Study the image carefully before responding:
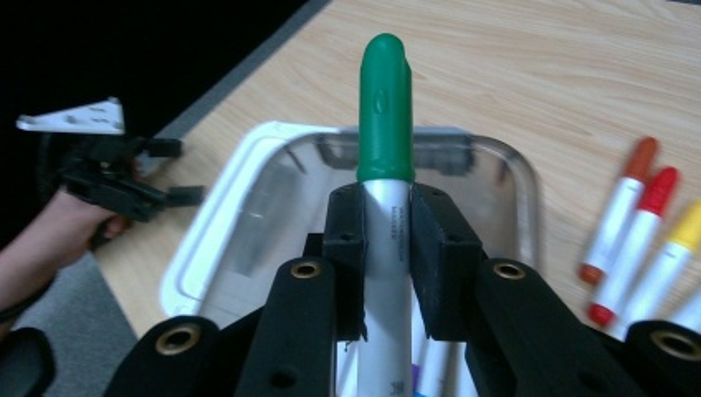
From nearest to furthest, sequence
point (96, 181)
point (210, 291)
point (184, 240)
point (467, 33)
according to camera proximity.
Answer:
point (210, 291)
point (96, 181)
point (184, 240)
point (467, 33)

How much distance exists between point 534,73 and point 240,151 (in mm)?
337

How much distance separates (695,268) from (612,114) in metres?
0.14

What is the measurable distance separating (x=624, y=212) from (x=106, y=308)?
1479 millimetres

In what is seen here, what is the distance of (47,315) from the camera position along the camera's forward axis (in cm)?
131.7

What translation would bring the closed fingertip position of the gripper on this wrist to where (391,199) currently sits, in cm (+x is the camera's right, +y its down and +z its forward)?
(0.2, -0.6, -1.5)

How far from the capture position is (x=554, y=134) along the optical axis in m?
0.33

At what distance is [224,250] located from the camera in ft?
0.70

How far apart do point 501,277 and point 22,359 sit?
500mm

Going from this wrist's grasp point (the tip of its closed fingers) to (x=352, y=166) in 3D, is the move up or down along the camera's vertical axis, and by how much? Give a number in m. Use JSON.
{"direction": "up", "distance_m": 0.028}

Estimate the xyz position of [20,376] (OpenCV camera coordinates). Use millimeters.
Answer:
(-331, 179, 361)

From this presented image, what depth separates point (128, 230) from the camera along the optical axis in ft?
1.42

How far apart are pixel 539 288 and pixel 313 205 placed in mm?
295

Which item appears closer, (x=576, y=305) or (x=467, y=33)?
(x=576, y=305)

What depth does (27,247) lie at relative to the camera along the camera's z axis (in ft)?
1.20

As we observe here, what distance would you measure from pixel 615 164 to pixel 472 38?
21.8cm

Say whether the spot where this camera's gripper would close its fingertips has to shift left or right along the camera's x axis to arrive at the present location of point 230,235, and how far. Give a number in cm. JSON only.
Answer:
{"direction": "left", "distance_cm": 8.2}

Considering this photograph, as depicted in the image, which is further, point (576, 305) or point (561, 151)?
point (561, 151)

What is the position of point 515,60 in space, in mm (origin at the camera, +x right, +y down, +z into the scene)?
(179, -150, 388)

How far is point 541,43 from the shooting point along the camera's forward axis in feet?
1.27

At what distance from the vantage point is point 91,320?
1.24 meters

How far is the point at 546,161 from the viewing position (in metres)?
0.32

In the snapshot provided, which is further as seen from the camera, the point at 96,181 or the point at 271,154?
the point at 96,181

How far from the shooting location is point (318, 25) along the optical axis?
534mm

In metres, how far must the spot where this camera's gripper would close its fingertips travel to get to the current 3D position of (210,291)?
0.14

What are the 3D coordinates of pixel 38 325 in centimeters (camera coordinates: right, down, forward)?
(-113.6, 46.4, 130.4)

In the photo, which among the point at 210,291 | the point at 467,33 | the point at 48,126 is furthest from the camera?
the point at 467,33
